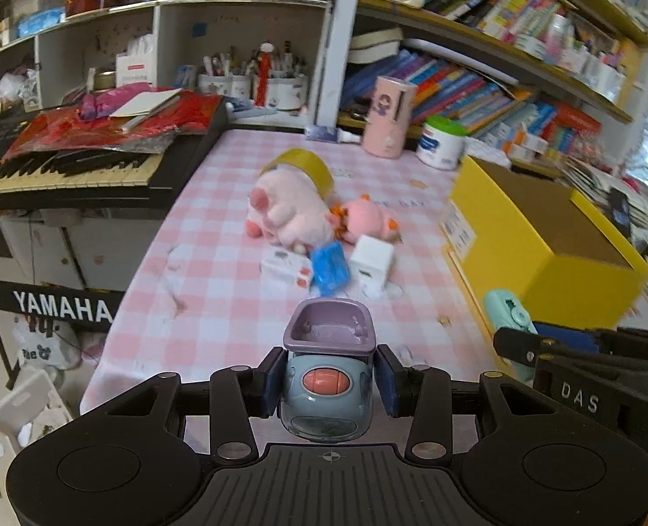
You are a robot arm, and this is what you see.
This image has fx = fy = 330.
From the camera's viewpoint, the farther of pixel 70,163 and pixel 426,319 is pixel 70,163.
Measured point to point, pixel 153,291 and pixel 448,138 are 60.2 cm apart.
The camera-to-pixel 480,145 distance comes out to 69.0 cm.
